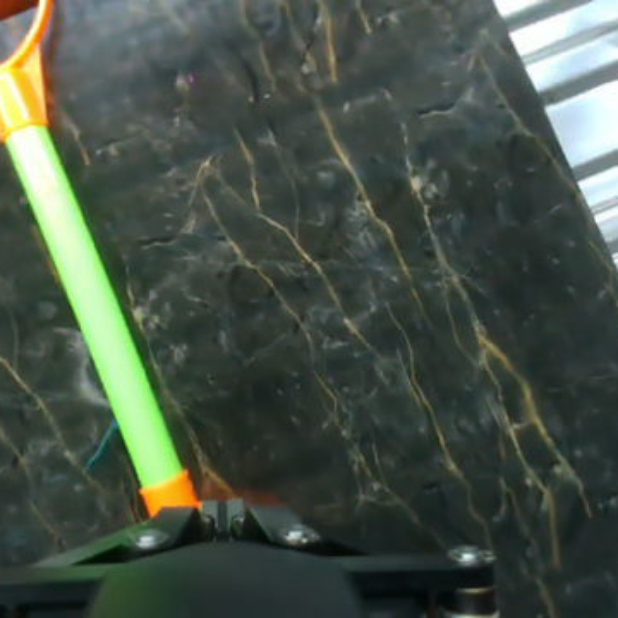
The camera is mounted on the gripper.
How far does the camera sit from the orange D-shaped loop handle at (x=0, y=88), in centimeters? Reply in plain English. The depth of the orange D-shaped loop handle at (x=0, y=88) is 34.3 cm.
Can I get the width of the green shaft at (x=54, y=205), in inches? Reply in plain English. The green shaft at (x=54, y=205) measures 0.7 in across.
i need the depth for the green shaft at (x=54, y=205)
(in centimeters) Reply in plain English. Seen from the camera, the green shaft at (x=54, y=205) lies at a depth of 34.2 cm.
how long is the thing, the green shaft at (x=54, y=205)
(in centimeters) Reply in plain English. Based on the photo, the length of the green shaft at (x=54, y=205) is estimated at 16.6 cm.
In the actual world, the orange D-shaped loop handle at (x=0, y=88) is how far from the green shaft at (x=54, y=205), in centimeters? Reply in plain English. The green shaft at (x=54, y=205) lies at a distance from the orange D-shaped loop handle at (x=0, y=88) of about 5.6 cm.
